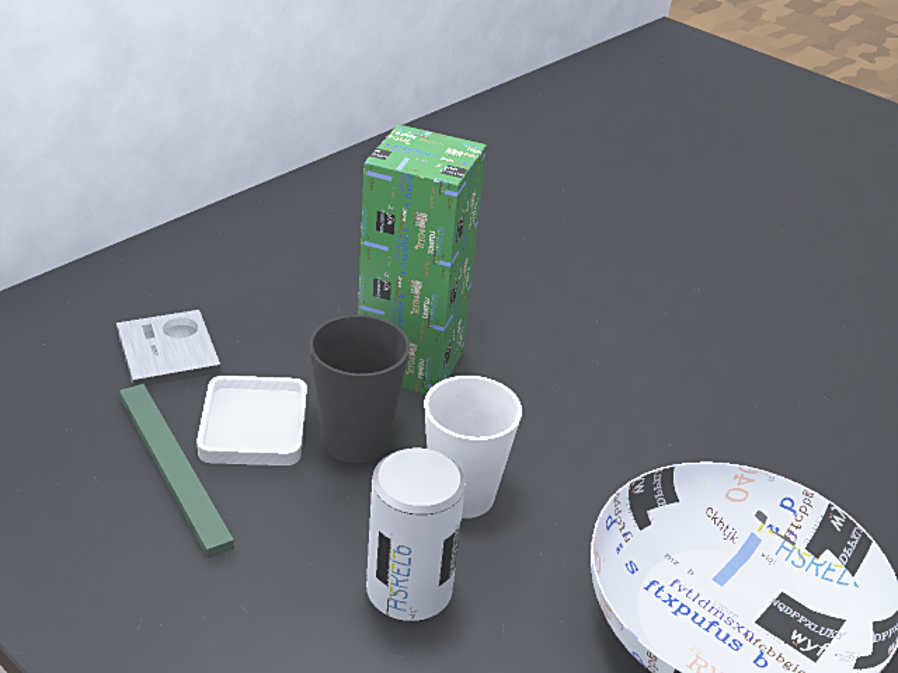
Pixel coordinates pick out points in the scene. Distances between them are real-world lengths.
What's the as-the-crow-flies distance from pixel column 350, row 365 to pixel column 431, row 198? 16.6 centimeters
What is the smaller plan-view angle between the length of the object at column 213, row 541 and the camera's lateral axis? 59 deg
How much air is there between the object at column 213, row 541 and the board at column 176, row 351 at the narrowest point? 0.8 centimeters
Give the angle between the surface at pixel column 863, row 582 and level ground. 57 deg
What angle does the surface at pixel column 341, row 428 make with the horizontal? 83 deg
